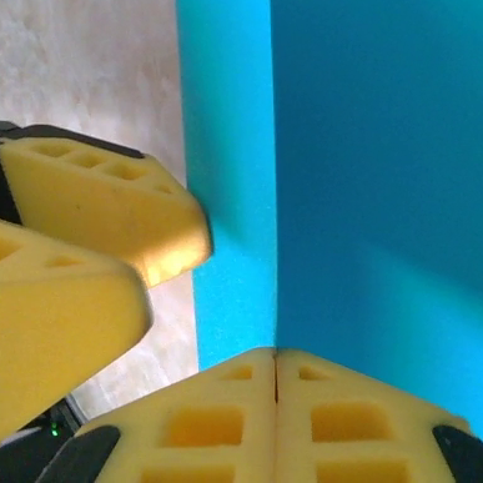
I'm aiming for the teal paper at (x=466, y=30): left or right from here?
right

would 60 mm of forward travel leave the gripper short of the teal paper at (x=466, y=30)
no

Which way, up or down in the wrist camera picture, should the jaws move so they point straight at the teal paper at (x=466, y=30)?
up

